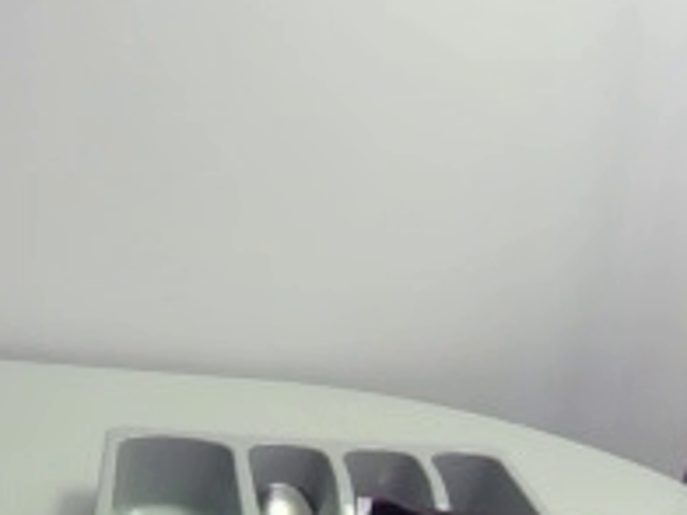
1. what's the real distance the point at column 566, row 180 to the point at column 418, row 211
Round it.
around 7 in
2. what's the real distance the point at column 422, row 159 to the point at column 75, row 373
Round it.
around 16 in
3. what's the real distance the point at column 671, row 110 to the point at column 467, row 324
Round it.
around 14 in
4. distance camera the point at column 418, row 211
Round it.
around 32 in
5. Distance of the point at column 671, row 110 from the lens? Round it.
around 34 in
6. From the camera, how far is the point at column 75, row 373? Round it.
around 29 in
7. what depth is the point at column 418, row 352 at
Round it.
around 33 in
